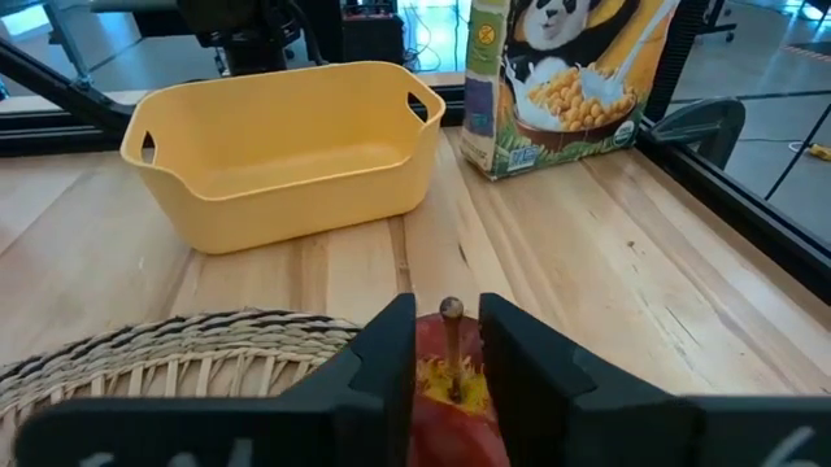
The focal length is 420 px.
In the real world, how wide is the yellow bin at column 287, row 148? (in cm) 18.1
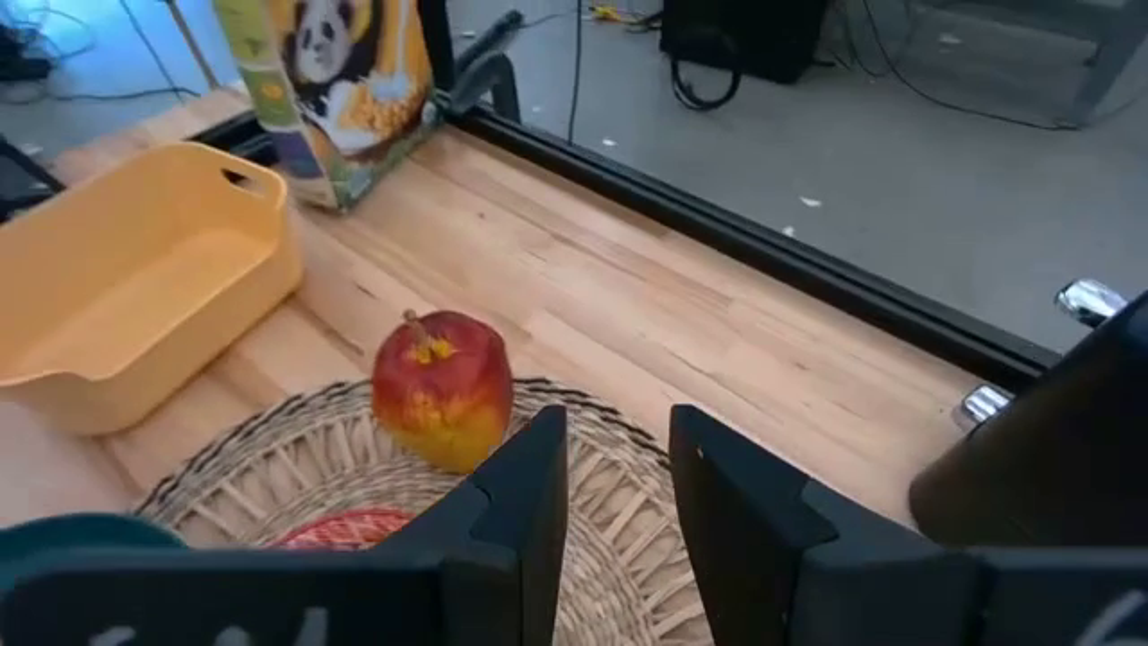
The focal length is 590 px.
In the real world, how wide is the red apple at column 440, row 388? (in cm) 6.9
